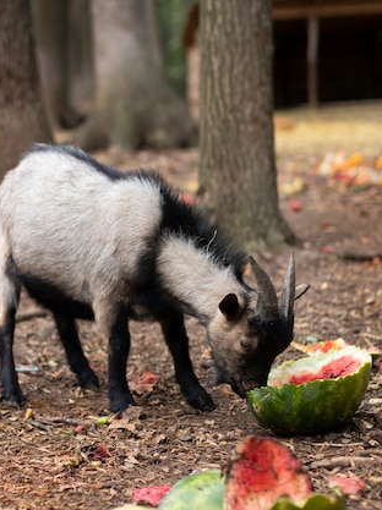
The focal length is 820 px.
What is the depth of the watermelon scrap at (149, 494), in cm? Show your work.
Endpoints: (133, 491), (167, 494)
Physical size ≈ 15.7 cm
Size in pixels = √((167 - 133)² + (494 - 491)²) = 34 px
Depth = focal length × physical size / size in pixels = 820 × 15.7 / 34 = 378.6 cm
